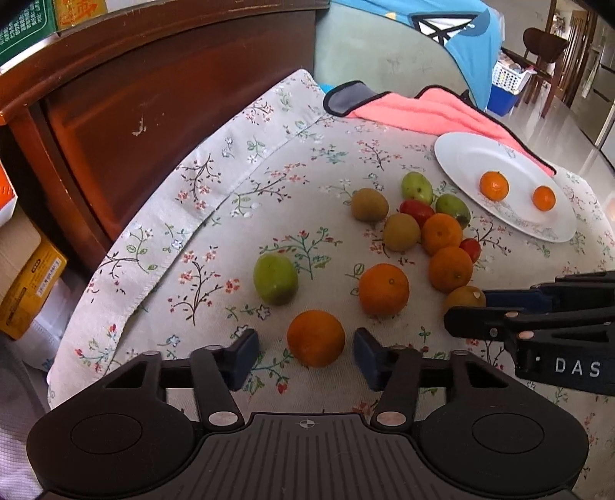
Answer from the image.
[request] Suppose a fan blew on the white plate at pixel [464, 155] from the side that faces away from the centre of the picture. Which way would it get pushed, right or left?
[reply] left
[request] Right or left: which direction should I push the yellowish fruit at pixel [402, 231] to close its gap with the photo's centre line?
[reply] left
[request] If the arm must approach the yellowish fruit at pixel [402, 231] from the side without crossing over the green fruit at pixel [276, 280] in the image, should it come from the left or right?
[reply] right
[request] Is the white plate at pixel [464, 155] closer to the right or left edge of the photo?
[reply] right
